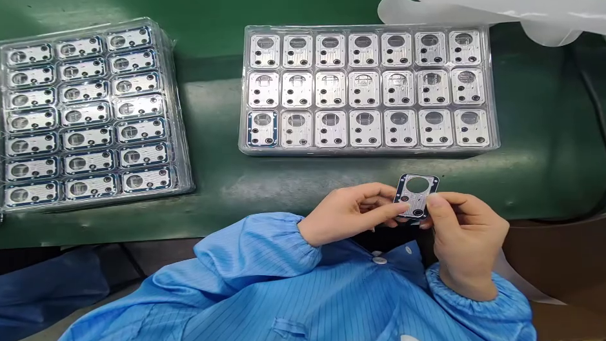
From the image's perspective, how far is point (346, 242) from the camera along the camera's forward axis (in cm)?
31.8

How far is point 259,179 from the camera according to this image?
0.286 m

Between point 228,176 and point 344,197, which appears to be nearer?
point 344,197

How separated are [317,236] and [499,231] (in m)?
0.171

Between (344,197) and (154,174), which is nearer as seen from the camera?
(344,197)

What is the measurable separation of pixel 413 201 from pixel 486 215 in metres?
0.064

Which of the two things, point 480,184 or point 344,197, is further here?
point 480,184

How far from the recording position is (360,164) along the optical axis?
0.284 metres

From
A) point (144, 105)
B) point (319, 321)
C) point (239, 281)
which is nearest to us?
point (319, 321)

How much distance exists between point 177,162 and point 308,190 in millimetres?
176

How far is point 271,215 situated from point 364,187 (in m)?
0.115

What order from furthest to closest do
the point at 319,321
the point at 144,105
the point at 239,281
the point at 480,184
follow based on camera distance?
the point at 144,105
the point at 480,184
the point at 239,281
the point at 319,321

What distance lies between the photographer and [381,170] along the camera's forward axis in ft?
0.921

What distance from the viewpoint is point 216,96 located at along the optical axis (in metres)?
0.319

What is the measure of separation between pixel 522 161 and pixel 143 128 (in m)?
0.509

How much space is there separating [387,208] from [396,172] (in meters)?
0.098

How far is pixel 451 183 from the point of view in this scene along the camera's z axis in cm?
27.0

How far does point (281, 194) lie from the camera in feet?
0.911

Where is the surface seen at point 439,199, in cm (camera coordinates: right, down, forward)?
(14.0, 3.9, 20.3)

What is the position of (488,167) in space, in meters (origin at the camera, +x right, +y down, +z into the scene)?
(0.250, -0.005, 0.273)

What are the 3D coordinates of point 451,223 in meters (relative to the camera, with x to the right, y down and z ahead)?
(0.144, 0.068, 0.188)

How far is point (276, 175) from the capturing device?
0.936 ft

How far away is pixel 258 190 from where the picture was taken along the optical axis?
280 mm
